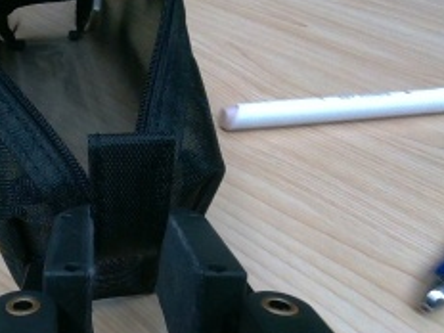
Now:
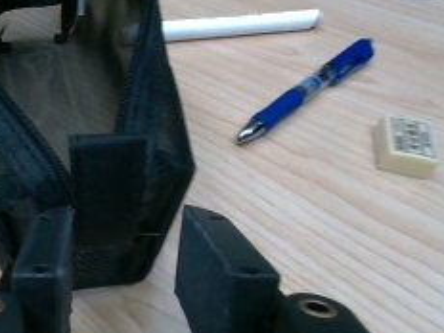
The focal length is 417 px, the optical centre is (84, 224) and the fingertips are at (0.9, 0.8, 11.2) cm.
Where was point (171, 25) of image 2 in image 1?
[291, 105]
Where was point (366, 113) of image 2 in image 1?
out of view
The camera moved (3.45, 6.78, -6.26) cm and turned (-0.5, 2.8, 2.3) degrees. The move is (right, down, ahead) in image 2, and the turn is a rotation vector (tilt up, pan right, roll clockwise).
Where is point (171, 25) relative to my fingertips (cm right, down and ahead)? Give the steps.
Match in image 1: (291, 105)
Lens distortion: small
With the camera's turn undone = (291, 105) rotated by (0.5, -2.8, -2.3) degrees = (262, 96)
Disparity in x = 262 − 171 = 91 px
Pixels from centre = 262 − 84 = 178 px
Depth = (focal length × move right − pixels from centre × move ahead) ÷ disparity = (417 × 3.45 − 178 × (-6.26)) ÷ 91 = (1438.65 − (-1114.28)) ÷ 91 = 2552.93 ÷ 91 = 28.1 cm
Right of the camera ≈ 5.9 cm
Down from the camera ≈ -13.5 cm
From the fingertips = (right, down, depth) − fingertips = (5.9, -13.5, 28.1) − (0.9, 0.8, 11.2) = (5.0, -14.3, 16.9) cm
If I closed now, would that point be between the fingertips? no
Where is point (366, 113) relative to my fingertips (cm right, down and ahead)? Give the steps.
Match in image 1: out of view, so can't triangulate
Estimated depth ≈ 23.9 cm
Right of the camera ≈ 16.4 cm
Down from the camera ≈ -6.4 cm
From the fingertips = (right, down, depth) − fingertips = (16.4, -6.4, 23.9) − (0.9, 0.8, 11.2) = (15.5, -7.2, 12.7) cm
If I closed now, would that point be between the fingertips? no
